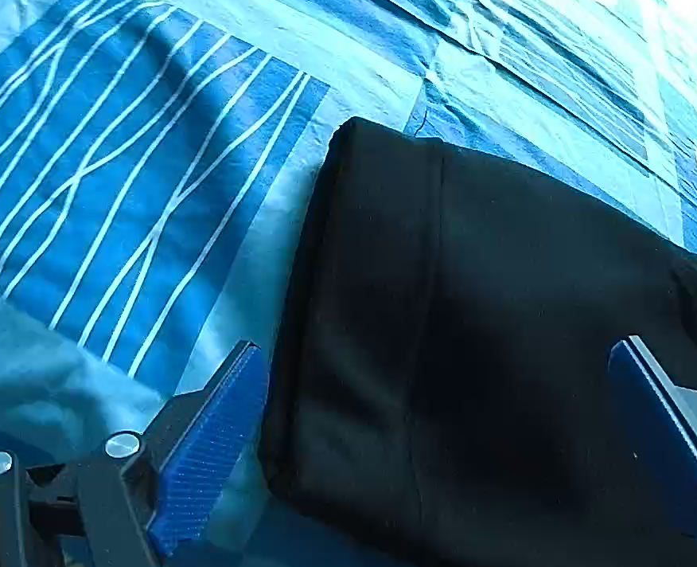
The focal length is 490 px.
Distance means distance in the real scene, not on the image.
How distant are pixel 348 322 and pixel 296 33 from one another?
0.153 m

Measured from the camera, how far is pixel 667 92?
1.238 ft

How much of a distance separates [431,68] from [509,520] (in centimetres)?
22.8

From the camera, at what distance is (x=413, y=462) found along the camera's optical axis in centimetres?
14.5

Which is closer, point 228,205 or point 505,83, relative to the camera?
point 228,205

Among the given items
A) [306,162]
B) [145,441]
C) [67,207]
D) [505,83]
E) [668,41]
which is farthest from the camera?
[668,41]

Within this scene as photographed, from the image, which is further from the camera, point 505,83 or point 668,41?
point 668,41

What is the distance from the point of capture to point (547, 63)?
0.983ft

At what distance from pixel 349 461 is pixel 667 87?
0.467m

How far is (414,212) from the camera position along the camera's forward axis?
0.560ft

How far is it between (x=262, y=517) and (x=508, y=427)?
0.089 meters

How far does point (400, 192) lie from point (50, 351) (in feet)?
0.439

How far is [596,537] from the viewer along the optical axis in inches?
6.04

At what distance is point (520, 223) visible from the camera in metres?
0.188

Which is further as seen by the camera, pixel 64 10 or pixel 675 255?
pixel 675 255

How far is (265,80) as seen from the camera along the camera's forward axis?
202mm

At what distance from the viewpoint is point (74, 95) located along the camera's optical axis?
0.165 meters

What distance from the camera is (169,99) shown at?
0.182 m

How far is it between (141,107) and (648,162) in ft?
1.092

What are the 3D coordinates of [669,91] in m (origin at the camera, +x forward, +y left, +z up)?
(0.381, -0.317, 0.186)

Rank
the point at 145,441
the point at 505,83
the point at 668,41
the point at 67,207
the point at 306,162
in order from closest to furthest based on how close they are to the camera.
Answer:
the point at 145,441 < the point at 67,207 < the point at 306,162 < the point at 505,83 < the point at 668,41

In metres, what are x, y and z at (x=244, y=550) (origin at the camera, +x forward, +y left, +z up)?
(0.142, 0.038, -0.089)

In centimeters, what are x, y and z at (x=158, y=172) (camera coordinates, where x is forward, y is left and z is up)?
(17.2, 7.3, 3.9)
